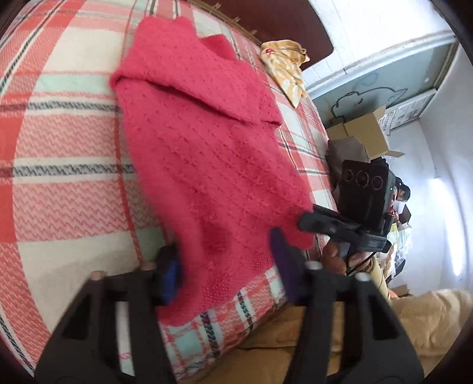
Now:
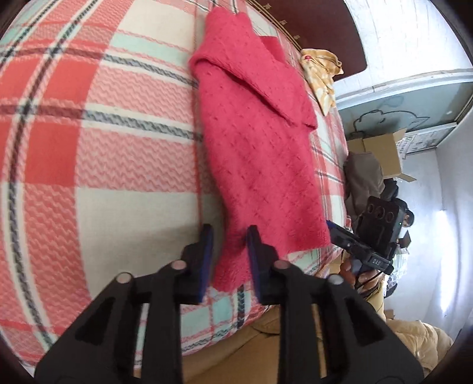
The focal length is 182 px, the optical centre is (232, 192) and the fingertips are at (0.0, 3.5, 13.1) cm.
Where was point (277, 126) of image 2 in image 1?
[224, 131]
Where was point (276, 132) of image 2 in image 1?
[223, 137]
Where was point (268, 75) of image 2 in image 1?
[208, 76]
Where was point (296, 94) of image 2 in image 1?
[250, 91]
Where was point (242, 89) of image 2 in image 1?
[173, 98]
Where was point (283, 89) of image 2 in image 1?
[231, 87]
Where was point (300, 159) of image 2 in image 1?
[262, 161]
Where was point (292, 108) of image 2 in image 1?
[246, 107]
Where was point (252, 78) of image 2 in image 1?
[181, 82]
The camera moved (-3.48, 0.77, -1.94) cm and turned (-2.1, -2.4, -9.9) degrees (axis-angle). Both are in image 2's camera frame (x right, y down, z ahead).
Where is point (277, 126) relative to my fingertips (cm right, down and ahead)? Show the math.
Match in image 1: (224, 131)
Lens distortion: too large to triangulate
Depth by eye ≈ 17.0 cm
Right of the camera ≈ 4.5 cm
Down from the camera ≈ -6.7 cm
Offset = (right, down, depth) − fingertips = (4.5, -6.7, 17.0) − (0.0, 3.5, 13.1) = (4.5, -10.2, 3.9) cm
Would closing now pinch that exact spot? no
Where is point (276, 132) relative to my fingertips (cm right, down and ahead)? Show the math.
Match in image 1: (223, 137)
Lens distortion: too large to triangulate
Depth by eye ≈ 16.6 cm
Right of the camera ≈ 4.3 cm
Down from the camera ≈ -5.8 cm
Offset = (right, down, depth) − fingertips = (4.3, -5.8, 16.6) − (0.0, 3.5, 13.1) = (4.3, -9.3, 3.5) cm
Would closing now pinch that exact spot? no
